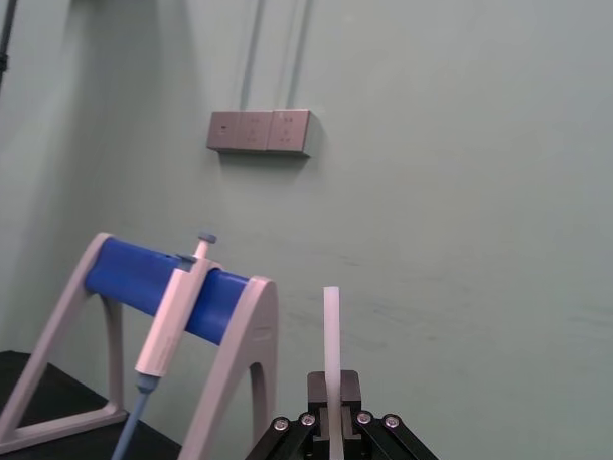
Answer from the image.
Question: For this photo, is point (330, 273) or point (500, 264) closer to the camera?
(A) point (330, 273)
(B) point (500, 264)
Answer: (B)

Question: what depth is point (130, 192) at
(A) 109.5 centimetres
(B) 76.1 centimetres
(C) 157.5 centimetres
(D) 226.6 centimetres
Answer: (A)

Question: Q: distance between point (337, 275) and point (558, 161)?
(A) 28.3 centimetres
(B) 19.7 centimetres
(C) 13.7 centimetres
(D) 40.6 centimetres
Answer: (D)

